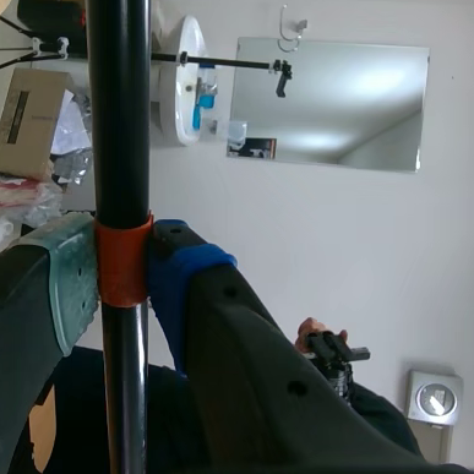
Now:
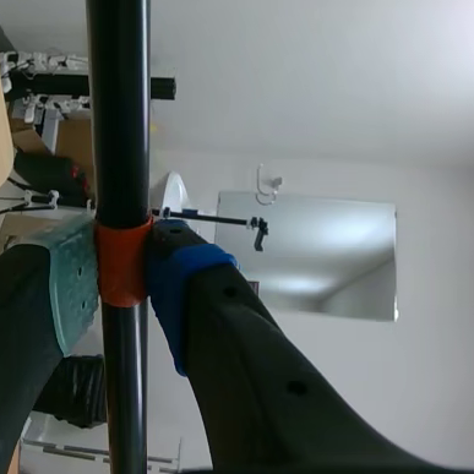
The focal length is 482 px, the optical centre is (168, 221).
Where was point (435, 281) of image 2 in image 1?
[462, 132]
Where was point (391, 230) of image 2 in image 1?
[421, 78]
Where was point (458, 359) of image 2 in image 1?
out of view
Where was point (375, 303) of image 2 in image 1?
[397, 155]
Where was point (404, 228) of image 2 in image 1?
[436, 75]
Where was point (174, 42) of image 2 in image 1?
out of view
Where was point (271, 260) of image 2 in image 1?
[292, 111]
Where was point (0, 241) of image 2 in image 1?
[11, 99]
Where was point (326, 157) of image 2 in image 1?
out of view
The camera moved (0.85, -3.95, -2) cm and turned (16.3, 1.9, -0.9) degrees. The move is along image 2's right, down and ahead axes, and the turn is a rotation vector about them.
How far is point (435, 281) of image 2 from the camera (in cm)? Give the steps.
Same point in image 1: (462, 132)
Lens distortion: too large to triangulate
Depth by eye ≈ 236.6 cm
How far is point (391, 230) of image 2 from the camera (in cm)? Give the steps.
Same point in image 1: (421, 78)
Lens distortion: small
Without the rotation = (421, 78) rotated by (-16.3, -1.9, 0.9) degrees = (392, 224)
Shift in y = 224 − 230 = -6 px, too small to triangulate
Depth by eye ≈ 245.6 cm
